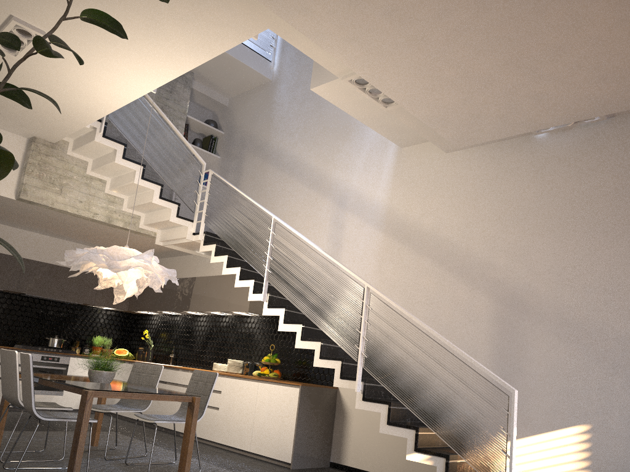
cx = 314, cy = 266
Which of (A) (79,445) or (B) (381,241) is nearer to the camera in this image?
(A) (79,445)

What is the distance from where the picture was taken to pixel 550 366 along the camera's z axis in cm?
476

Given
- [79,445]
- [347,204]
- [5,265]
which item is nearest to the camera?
[79,445]

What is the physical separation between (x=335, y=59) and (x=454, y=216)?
86.0 inches

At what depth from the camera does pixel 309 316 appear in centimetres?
558

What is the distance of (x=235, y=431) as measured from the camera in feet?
21.3

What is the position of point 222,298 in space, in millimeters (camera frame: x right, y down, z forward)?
(-1302, 465, 7661)

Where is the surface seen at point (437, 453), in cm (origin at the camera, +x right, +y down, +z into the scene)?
(97, 149, 433)

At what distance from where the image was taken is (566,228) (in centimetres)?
492

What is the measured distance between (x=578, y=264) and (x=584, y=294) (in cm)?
27

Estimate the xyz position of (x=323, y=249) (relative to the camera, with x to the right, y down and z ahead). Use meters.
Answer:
(0.11, -0.22, 7.00)

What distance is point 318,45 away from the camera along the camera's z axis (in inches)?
161

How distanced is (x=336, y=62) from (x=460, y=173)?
203cm

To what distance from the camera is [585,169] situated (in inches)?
194

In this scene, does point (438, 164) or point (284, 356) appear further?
point (284, 356)

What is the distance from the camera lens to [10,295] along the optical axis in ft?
27.7

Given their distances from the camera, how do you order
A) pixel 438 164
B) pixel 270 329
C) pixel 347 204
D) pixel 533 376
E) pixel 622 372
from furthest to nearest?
1. pixel 270 329
2. pixel 347 204
3. pixel 438 164
4. pixel 533 376
5. pixel 622 372

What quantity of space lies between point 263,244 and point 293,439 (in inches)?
86.7

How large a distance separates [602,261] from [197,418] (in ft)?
12.2

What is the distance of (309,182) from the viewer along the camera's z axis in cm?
747

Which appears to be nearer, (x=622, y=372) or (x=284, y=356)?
(x=622, y=372)

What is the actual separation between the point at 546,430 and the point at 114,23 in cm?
443

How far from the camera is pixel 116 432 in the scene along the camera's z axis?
569cm
